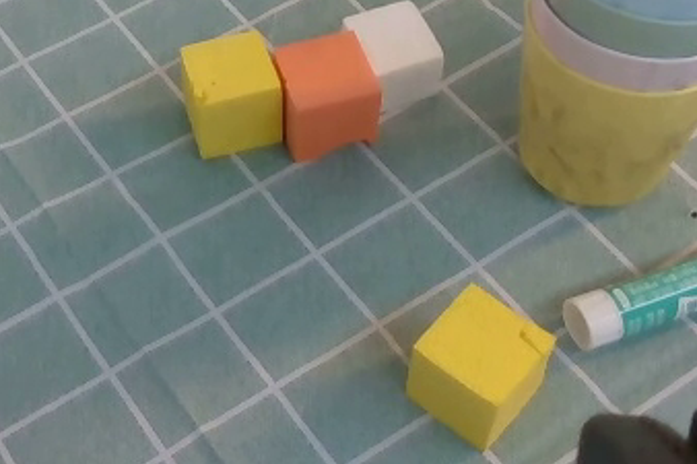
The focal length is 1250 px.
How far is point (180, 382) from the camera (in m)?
0.465
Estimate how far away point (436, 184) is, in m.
0.512
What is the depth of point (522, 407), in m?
0.446
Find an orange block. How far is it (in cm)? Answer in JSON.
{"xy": [335, 93], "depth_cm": 49.5}
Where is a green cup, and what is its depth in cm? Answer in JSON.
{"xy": [623, 31], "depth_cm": 41.1}
